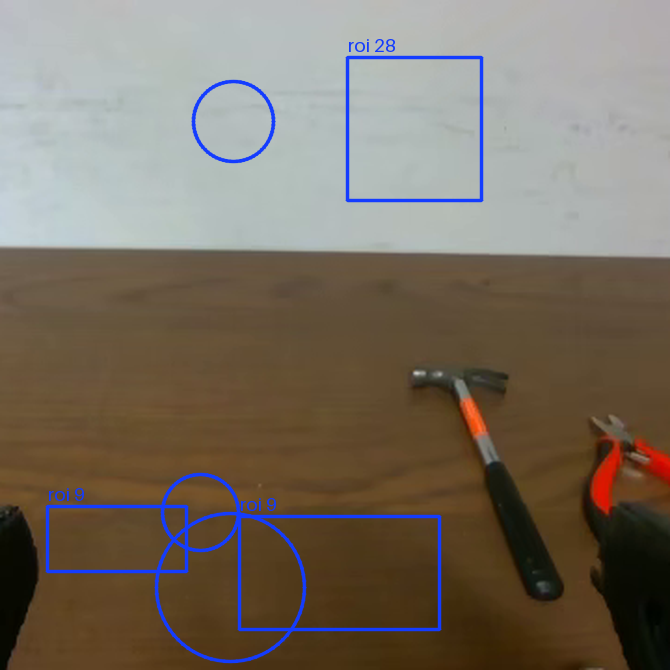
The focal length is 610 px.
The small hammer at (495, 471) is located 27.0 cm from the end effector's fingertips.
